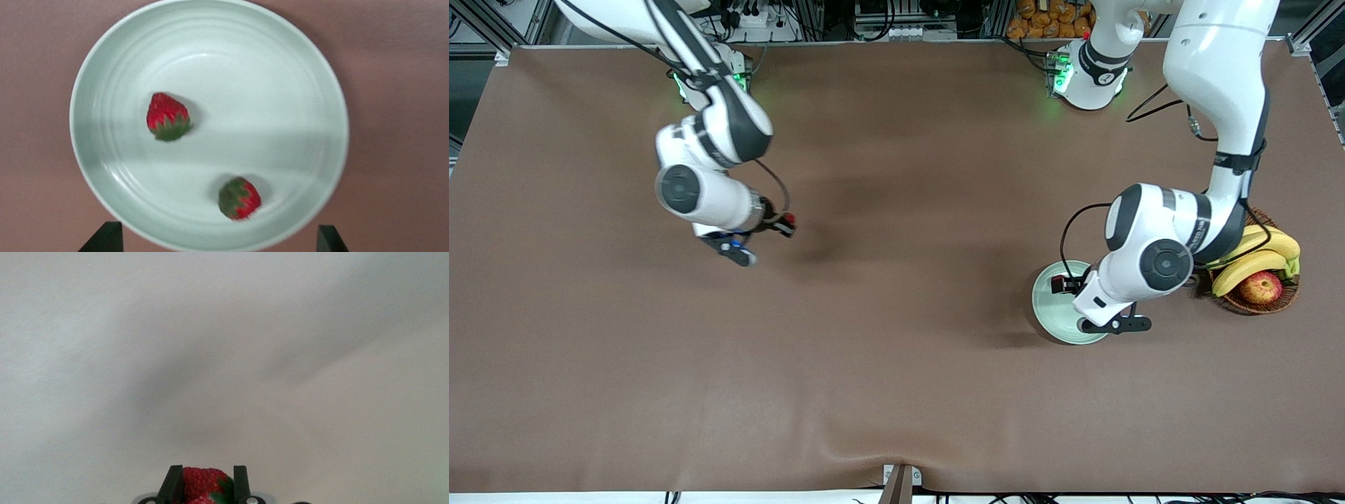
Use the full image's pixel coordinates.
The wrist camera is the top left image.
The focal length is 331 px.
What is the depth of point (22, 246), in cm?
31.1
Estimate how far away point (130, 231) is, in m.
0.30
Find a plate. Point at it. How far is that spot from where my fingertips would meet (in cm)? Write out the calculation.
Where the fingertips would meet: at (220, 243), depth ≈ 16.4 cm
Plate: at (306, 64), depth ≈ 22.3 cm
Forward = object depth − fingertip depth = 22.3 − 16.4 = 5.9 cm
Right of the fingertips ≈ 5.5 cm
Down from the fingertips ≈ -9.9 cm
Total distance = √(forward² + right² + down²) = √(5.9² + 5.5² + (-9.9)²) = 12.8 cm
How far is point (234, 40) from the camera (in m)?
0.23
